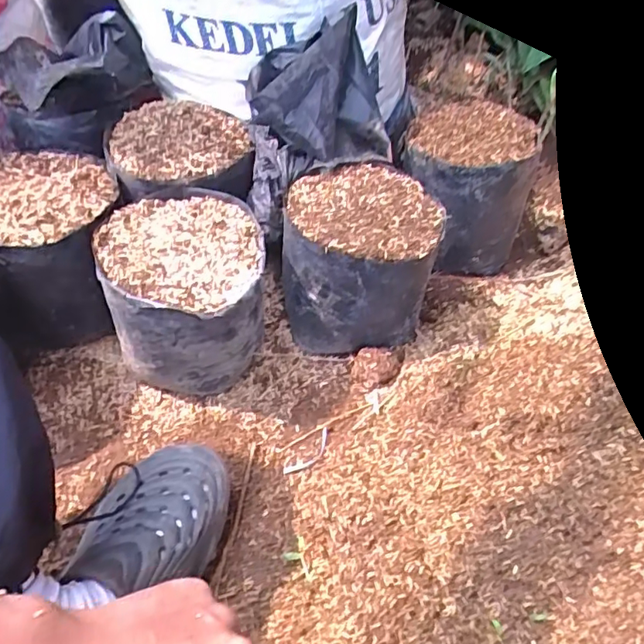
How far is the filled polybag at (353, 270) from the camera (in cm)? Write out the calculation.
Edges: (350, 163), (350, 354)
Actual size ≈ 21.8 cm
Size in the image = 354 - 163 = 191 px
Focal length ≈ 540 px
Depth = focal length · actual size / size in the image = 540 · 21.8 / 191 = 61.6 cm
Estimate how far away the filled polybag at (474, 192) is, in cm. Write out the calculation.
Edges: (469, 97), (469, 274)
Actual size ≈ 22.9 cm
Size in the image = 274 - 97 = 177 px
Depth = focal length · actual size / size in the image = 540 · 22.9 / 177 = 69.9 cm
